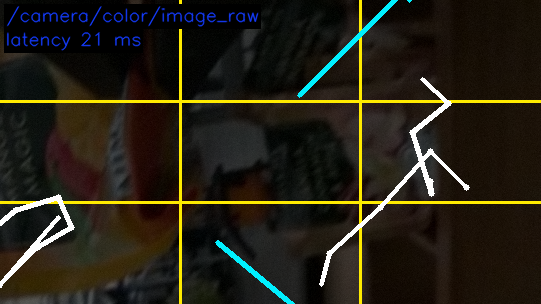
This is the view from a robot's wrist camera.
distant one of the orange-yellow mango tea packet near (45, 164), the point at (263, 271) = the point at (263, 271)
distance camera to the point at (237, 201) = 384.9 centimeters
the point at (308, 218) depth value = 20.5 centimeters
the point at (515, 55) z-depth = 17.5 centimeters
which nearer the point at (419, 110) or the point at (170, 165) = the point at (170, 165)
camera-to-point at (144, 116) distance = 9.4 centimeters
